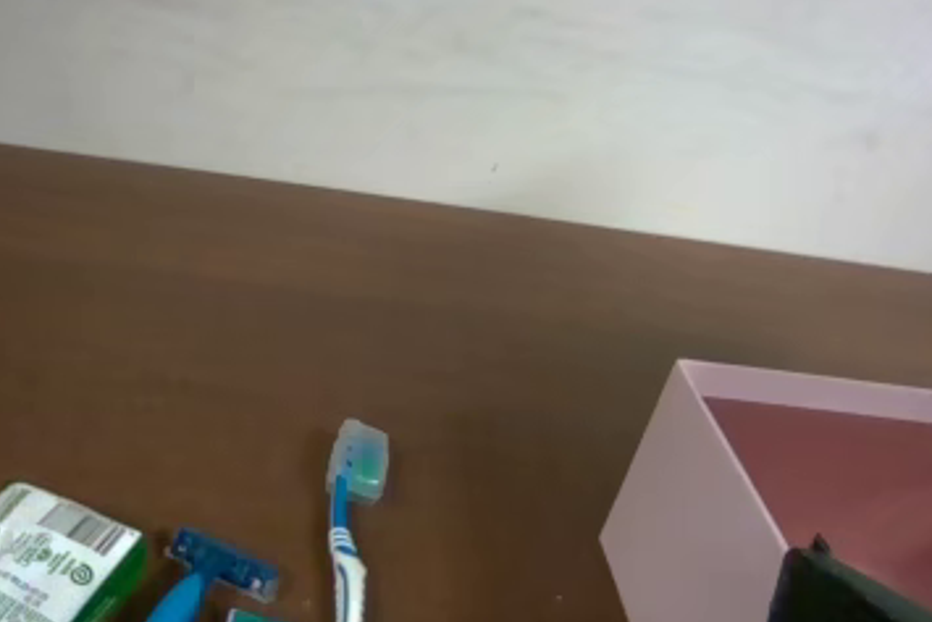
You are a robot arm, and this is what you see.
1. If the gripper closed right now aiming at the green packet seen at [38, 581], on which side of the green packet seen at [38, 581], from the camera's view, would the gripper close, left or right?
right
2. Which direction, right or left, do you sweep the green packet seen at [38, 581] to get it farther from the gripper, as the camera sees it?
left
